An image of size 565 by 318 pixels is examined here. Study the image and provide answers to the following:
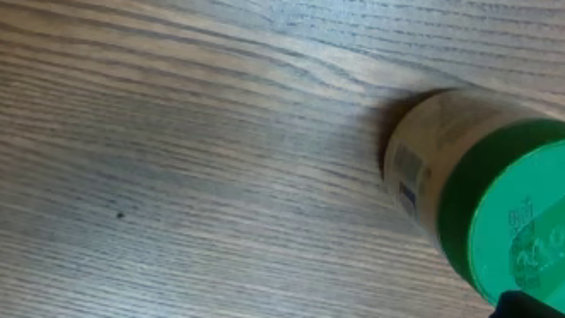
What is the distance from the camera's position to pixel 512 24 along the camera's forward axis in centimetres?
25.6

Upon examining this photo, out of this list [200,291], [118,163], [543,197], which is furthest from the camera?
[200,291]

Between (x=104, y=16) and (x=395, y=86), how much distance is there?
0.13 meters

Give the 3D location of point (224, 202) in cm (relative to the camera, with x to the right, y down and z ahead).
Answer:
(-2.8, 2.0, 25.9)

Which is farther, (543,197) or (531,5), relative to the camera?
(531,5)

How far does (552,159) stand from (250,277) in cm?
14.5

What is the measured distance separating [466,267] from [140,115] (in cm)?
14.3

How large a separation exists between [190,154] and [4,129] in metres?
0.08

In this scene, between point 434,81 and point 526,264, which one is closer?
point 526,264

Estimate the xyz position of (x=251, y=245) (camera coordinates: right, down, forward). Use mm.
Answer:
(-16, 41, 267)

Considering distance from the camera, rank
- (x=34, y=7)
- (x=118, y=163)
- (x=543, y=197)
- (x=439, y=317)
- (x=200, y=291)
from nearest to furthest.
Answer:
(x=543, y=197) < (x=34, y=7) < (x=118, y=163) < (x=200, y=291) < (x=439, y=317)

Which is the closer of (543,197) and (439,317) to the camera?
(543,197)

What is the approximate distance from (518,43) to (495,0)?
0.074 feet

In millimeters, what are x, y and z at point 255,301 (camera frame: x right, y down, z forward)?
(-14, 69, 277)

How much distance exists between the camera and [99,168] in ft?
0.80

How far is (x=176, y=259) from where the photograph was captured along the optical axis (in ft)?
0.86

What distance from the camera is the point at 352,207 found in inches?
10.62

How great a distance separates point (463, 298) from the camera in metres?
0.29

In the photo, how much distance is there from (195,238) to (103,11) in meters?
0.11

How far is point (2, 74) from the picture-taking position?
0.742 ft

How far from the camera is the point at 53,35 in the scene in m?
0.23

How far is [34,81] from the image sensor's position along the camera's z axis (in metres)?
0.23

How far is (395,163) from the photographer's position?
247mm
